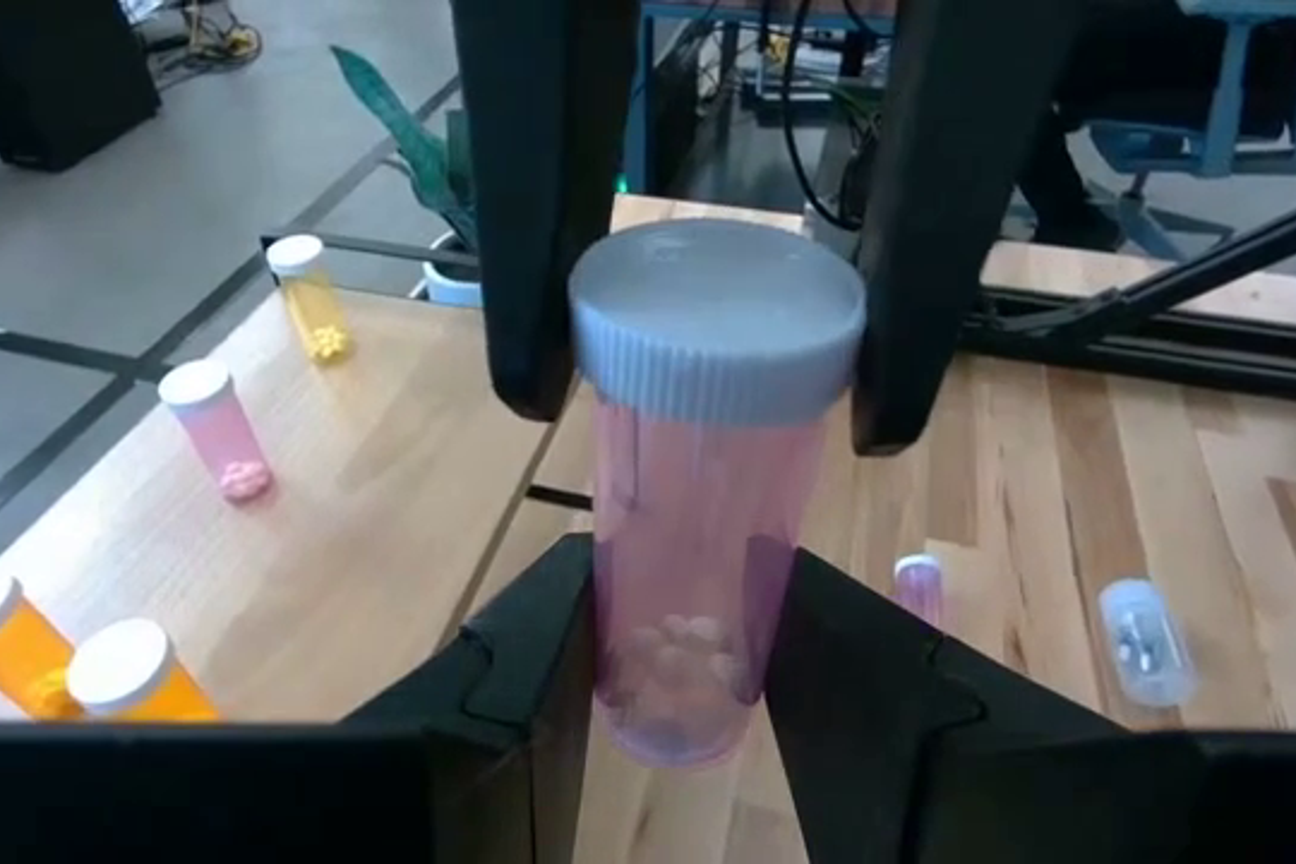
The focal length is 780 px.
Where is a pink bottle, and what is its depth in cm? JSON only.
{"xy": [198, 397], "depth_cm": 30.3}
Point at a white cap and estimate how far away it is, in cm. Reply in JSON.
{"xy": [721, 303], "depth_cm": 7.2}
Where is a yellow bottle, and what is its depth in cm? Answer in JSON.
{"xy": [315, 313], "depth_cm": 39.9}
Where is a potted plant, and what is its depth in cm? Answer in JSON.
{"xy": [438, 166], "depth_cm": 55.0}
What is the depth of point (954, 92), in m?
0.068
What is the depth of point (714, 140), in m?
2.563
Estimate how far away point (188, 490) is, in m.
0.348
